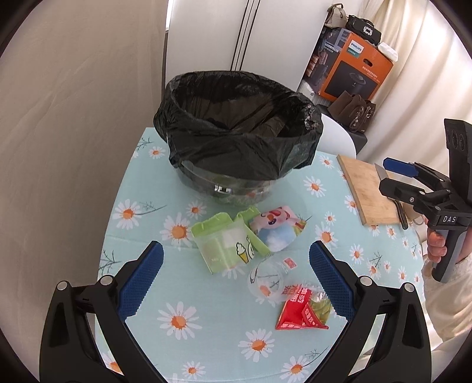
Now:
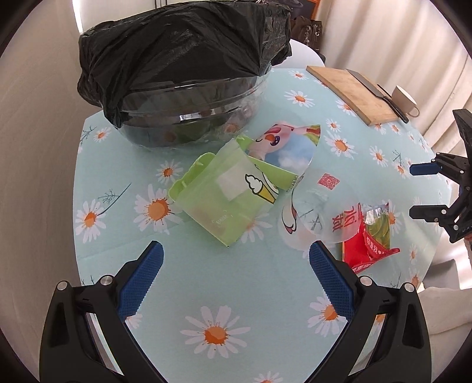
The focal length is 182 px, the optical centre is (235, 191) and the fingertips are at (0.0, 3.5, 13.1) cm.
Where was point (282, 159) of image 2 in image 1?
[270, 237]
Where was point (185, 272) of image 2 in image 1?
[179, 277]
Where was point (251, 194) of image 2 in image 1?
[236, 253]
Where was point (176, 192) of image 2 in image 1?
[196, 231]
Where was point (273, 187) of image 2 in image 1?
[251, 254]
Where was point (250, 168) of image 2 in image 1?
[243, 238]
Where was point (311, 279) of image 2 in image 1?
[254, 317]
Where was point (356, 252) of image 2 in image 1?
[293, 314]
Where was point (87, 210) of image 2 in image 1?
[127, 206]
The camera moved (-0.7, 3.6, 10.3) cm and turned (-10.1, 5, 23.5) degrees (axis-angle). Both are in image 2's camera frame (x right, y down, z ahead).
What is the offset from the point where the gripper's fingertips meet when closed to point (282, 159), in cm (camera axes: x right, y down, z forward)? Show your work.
Same point in image 1: (270, 237)
Lens distortion: too large to triangulate
Estimated depth ≈ 19.7 cm
Right of the camera ≈ 5.3 cm
Down from the camera ≈ -3.6 cm
From the fingertips = (right, down, depth) − fingertips = (5.3, -3.6, 19.7) − (0.0, 3.5, 13.1) = (5.3, -7.1, 6.6) cm
Between the fingers? no
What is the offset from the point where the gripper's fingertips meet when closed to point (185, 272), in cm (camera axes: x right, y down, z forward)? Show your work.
Same point in image 1: (179, 277)
Lens distortion: too large to triangulate
Estimated depth ≈ 17.0 cm
Right of the camera ≈ -5.1 cm
Down from the camera ≈ 8.3 cm
From the fingertips = (right, down, depth) − fingertips = (-5.1, 8.3, 17.0) − (0.0, 3.5, 13.1) = (-5.1, 4.8, 3.9) cm
Between the fingers? no
